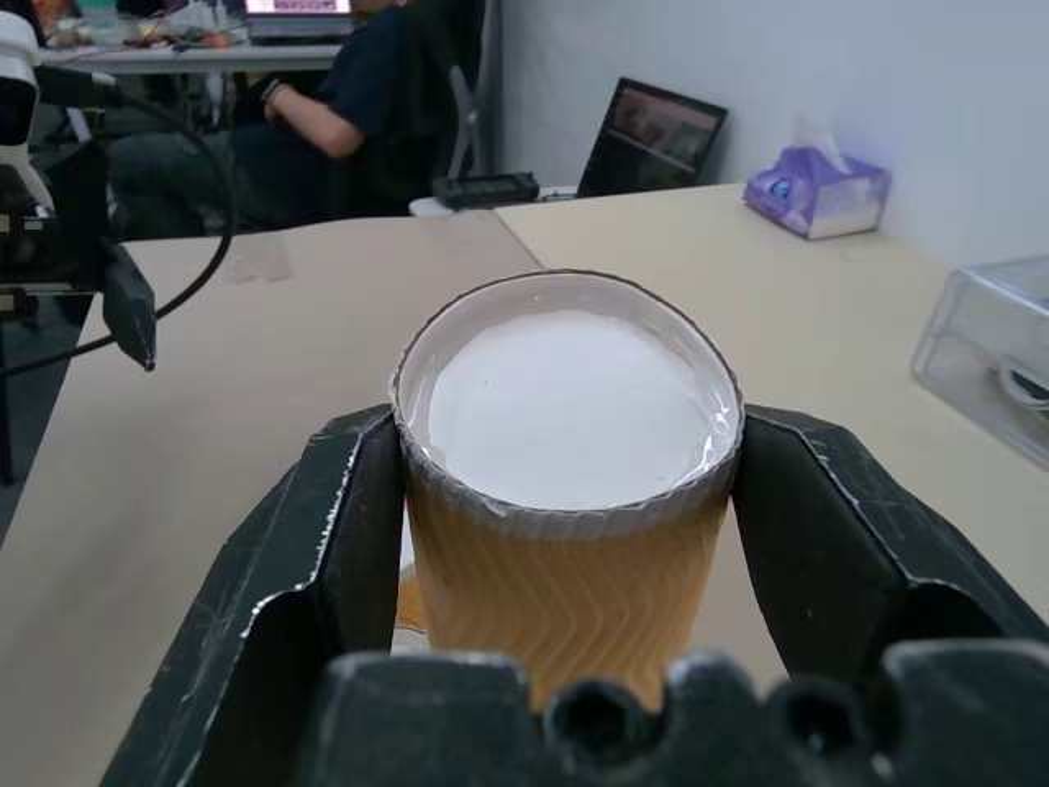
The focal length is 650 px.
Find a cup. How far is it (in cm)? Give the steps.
Pixel: (569, 413)
Endpoints: (408, 489), (728, 489)
Size in pixels = 728 − 408 = 320 px
Actual size ≈ 4.7 cm
Distance from the camera = focal length × actual size / size in pixels = 650 × 4.7 / 320 = 9.5 cm
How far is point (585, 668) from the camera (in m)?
0.10
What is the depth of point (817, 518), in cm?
7.1
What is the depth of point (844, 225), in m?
0.75
